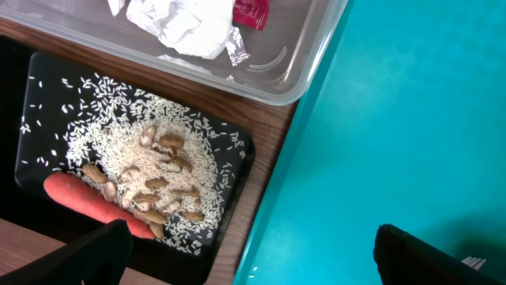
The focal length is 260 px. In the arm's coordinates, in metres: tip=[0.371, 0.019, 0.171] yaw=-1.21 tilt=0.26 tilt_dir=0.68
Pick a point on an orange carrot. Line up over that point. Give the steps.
Orange carrot: pixel (67, 190)
Where the gripper would land: (267, 140)
Error right in the picture ≈ -0.216 m
Error up in the picture ≈ -0.057 m
Picture right, in the arm's axes = (cos(yaw), sin(yaw)) = (cos(-1.21), sin(-1.21)) = (0.353, -0.936)
Picture up, in the arm's axes = (-sin(yaw), cos(yaw)) = (0.936, 0.353)
Move = error right × picture right + error up × picture up = -0.216 × (0.353, -0.936) + (-0.057) × (0.936, 0.353) = (-0.130, 0.182) m
Target = tip + move = (0.371, 0.019) + (-0.130, 0.182) = (0.241, 0.201) m
Distance to move = √((-0.130)² + 0.182²) = 0.224 m
Lined up before moving (within 0.02 m)? 0.224 ≥ 0.02, so no
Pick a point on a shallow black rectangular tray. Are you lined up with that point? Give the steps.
Shallow black rectangular tray: pixel (28, 209)
Where the gripper would land: (267, 140)
Error right in the picture ≈ -0.278 m
Error up in the picture ≈ -0.088 m
Picture right, in the arm's axes = (cos(yaw), sin(yaw)) = (cos(-1.21), sin(-1.21)) = (0.353, -0.936)
Picture up, in the arm's axes = (-sin(yaw), cos(yaw)) = (0.936, 0.353)
Move = error right × picture right + error up × picture up = -0.278 × (0.353, -0.936) + (-0.088) × (0.936, 0.353) = (-0.181, 0.229) m
Target = tip + move = (0.371, 0.019) + (-0.181, 0.229) = (0.190, 0.248) m
Distance to move = √((-0.181)² + 0.229²) = 0.292 m
Lined up (within 0.02 m)? 0.292 ≥ 0.02, so no
